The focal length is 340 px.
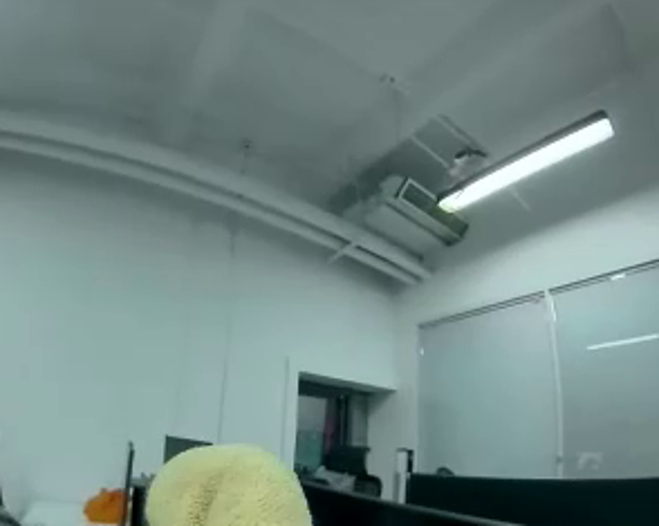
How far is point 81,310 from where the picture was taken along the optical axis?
5.505 feet

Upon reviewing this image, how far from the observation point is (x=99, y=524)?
0.946m

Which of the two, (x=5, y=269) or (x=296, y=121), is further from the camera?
(x=296, y=121)

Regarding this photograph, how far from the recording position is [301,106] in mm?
2626

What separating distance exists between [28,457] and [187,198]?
2.098 m

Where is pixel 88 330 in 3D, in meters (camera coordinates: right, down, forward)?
(-1.409, 0.318, 1.654)

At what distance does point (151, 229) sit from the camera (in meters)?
2.203

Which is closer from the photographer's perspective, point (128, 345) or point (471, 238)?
point (128, 345)

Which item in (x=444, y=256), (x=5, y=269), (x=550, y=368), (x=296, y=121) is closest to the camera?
(x=5, y=269)

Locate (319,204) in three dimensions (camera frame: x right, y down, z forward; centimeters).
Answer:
(-9.0, -56.8, 346.6)

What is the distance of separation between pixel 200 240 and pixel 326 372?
4.692 feet

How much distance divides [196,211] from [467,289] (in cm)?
231.9

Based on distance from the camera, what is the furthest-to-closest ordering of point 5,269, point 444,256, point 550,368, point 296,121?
point 444,256 → point 296,121 → point 550,368 → point 5,269

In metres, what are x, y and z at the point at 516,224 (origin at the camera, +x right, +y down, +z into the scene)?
(1.540, -0.374, 2.888)

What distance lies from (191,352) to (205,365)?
0.129 metres

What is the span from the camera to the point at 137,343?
181.6cm

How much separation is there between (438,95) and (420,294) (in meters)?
1.725

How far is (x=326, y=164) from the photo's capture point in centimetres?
311.5

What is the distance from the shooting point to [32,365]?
1.360 meters

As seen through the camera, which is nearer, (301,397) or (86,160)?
(86,160)

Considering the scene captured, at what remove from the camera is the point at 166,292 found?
208.2 cm

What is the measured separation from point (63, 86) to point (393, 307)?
11.135ft

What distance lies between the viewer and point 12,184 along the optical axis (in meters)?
1.699
